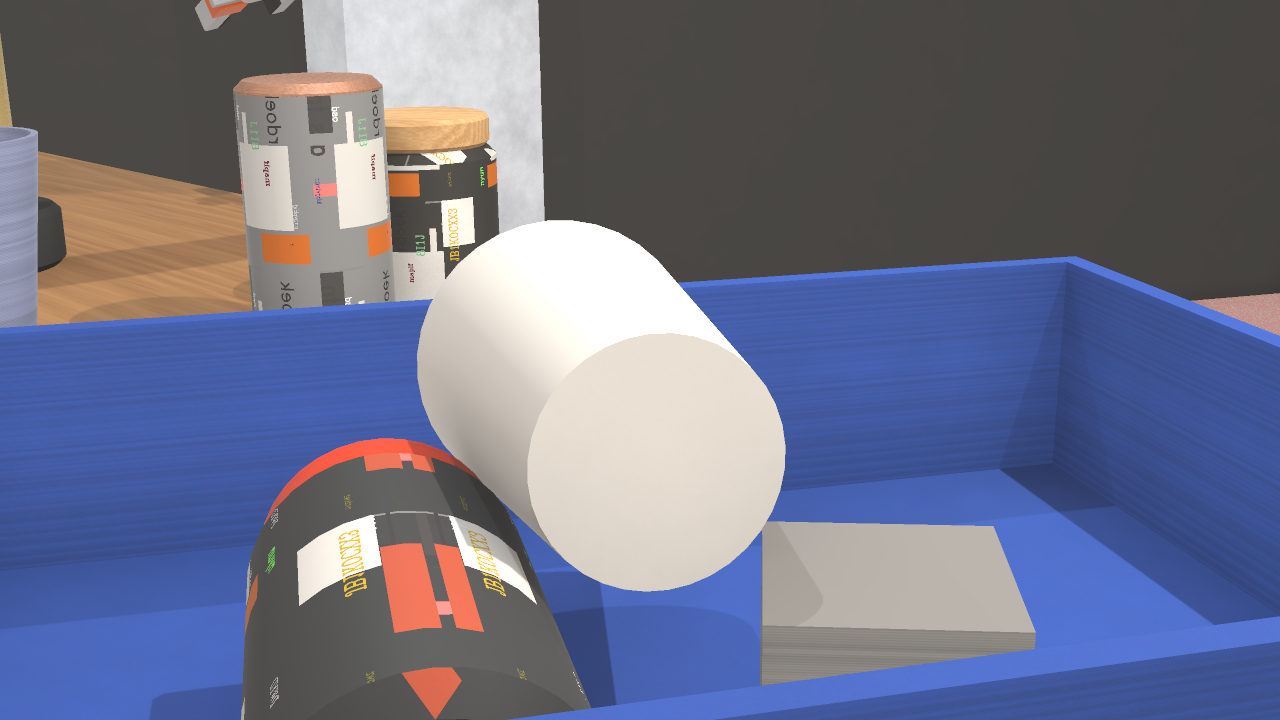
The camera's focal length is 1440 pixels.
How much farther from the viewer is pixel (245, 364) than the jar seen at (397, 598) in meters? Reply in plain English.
Roughly 0.17 m.
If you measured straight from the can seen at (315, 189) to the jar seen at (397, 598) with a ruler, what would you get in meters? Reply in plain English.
It's about 0.40 m.
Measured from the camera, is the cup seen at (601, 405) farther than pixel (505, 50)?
no
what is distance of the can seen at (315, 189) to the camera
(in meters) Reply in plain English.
I'd estimate 0.63 m.
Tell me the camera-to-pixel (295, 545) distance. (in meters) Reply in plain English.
Close to 0.30 m.
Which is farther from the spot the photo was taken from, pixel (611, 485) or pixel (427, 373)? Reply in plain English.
I'd go with pixel (427, 373).
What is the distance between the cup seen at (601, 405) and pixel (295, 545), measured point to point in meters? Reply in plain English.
Best guess: 0.07 m.
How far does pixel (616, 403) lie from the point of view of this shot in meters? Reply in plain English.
I'd estimate 0.29 m.
